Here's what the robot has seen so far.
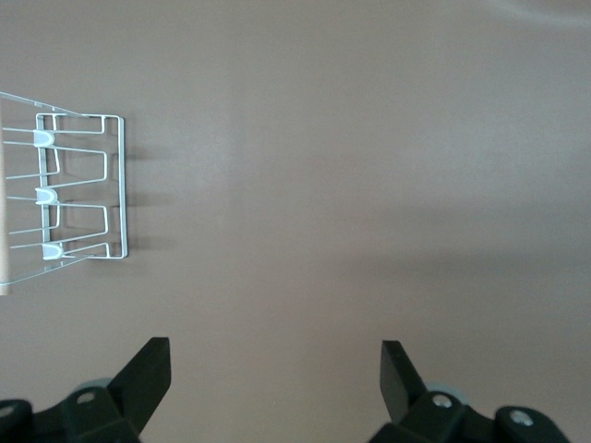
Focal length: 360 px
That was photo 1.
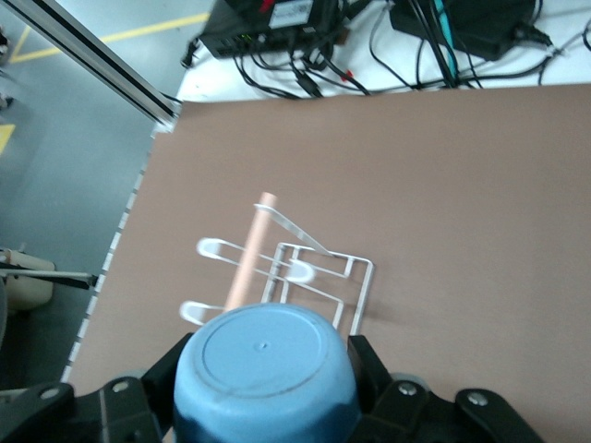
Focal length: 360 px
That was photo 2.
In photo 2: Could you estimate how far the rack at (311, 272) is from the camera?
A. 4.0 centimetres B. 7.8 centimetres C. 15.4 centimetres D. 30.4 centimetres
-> D
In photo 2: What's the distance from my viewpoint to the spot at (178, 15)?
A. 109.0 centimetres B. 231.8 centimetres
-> B
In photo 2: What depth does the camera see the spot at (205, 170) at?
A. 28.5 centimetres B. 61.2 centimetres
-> B
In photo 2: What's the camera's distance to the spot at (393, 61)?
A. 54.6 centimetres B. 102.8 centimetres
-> A
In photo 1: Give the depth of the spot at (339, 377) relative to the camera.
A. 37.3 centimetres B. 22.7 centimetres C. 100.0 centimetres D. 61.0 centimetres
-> D
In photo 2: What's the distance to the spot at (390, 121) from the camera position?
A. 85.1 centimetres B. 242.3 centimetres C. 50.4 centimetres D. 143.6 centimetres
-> C
